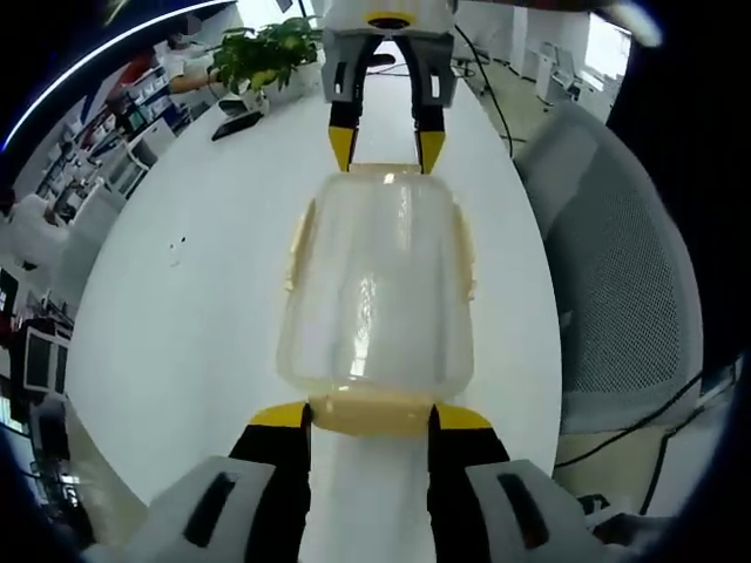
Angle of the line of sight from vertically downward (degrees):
27
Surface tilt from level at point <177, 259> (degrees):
0
